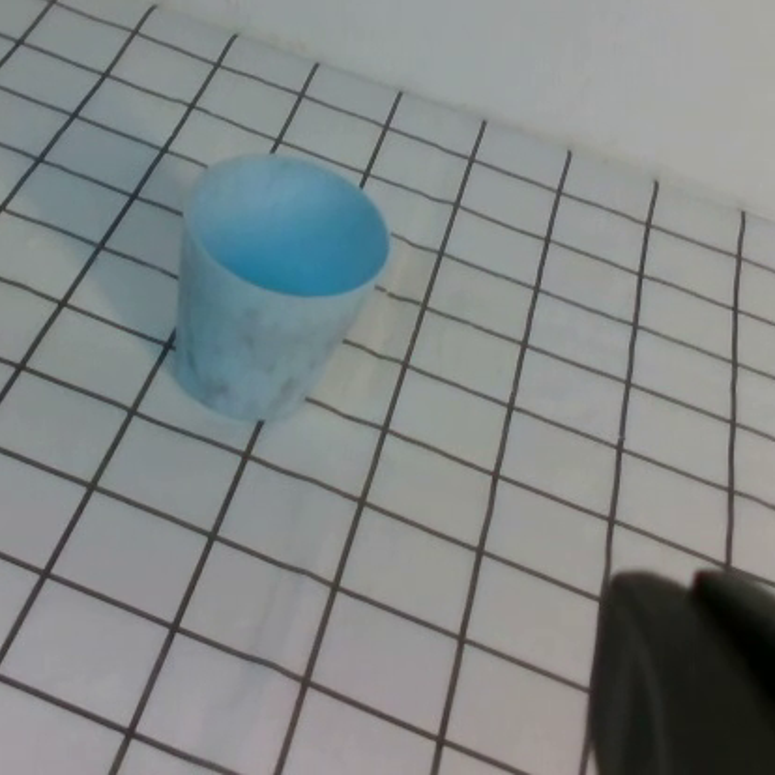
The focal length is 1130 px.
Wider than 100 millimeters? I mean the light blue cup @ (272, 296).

no

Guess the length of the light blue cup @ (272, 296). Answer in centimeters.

around 10.5 centimeters

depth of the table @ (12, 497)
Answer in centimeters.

around 41.2 centimeters

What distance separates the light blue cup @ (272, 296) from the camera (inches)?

around 15.2 inches

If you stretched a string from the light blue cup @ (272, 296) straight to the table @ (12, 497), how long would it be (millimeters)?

around 121 millimeters

